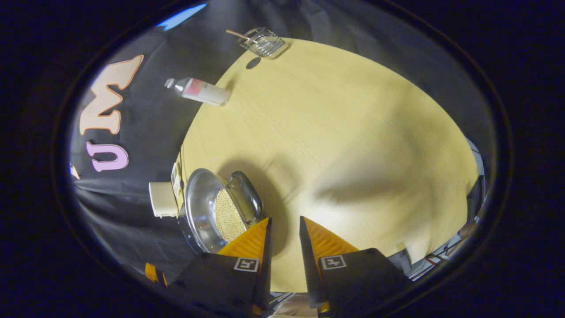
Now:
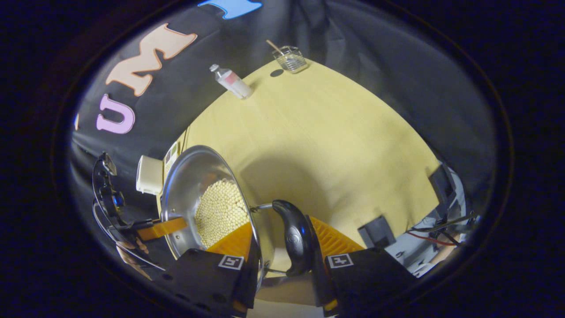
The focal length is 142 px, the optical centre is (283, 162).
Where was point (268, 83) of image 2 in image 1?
[246, 79]
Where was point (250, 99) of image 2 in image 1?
[229, 104]
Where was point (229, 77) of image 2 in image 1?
[191, 87]
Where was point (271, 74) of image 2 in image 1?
[247, 66]
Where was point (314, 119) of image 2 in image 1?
[313, 124]
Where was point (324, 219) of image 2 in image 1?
hidden
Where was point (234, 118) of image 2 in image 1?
[217, 132]
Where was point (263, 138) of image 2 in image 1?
[252, 160]
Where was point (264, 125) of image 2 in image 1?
[250, 140]
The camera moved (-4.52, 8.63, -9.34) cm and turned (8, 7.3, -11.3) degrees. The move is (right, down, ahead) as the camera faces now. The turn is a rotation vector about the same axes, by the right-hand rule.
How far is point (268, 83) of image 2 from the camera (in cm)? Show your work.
Same point in image 1: (246, 79)
Lens distortion: too large to triangulate
Depth by eye ≈ 44.5 cm
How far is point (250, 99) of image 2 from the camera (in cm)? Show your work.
Same point in image 1: (229, 104)
Lens distortion: too large to triangulate
Depth by eye ≈ 45.2 cm
